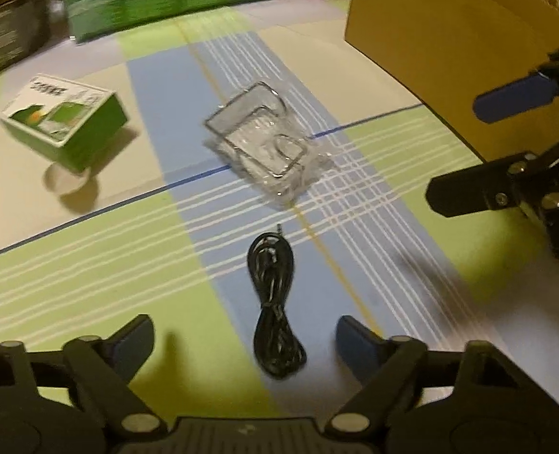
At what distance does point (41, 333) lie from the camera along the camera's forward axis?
6.64 inches

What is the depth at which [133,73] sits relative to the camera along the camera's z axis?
0.300 metres

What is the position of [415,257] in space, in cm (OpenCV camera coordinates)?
(9.0, 2.0, 22.5)

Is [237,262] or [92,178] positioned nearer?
[237,262]

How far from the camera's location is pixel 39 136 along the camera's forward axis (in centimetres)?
19.9

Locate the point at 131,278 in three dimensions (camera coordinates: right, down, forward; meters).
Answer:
(-0.086, 0.030, 0.196)

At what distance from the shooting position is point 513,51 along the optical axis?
20.4cm

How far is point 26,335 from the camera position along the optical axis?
0.166 metres

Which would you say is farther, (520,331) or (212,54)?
(212,54)

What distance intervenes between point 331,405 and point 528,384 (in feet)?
0.396

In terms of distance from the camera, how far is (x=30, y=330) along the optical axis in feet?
0.552

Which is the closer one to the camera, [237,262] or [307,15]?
[237,262]

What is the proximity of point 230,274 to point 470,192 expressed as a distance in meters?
0.137

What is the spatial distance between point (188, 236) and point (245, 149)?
73 mm

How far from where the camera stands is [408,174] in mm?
264

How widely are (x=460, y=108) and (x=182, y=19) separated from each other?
1.056ft

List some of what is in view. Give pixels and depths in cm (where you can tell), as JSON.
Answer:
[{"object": "open cardboard box", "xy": [435, 29], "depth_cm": 25.7}, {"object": "coiled black audio cable", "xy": [274, 307]}, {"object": "small green box", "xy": [66, 123], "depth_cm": 20.1}, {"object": "metal wire holder", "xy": [265, 144]}]

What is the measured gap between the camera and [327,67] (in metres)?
0.330
